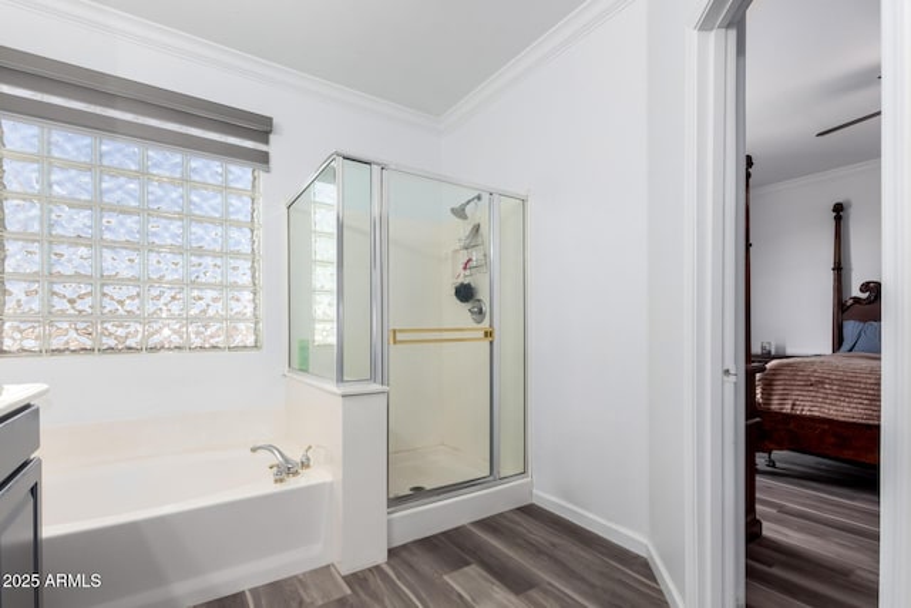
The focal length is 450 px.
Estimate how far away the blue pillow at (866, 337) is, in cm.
354.7
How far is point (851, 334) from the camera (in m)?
3.75
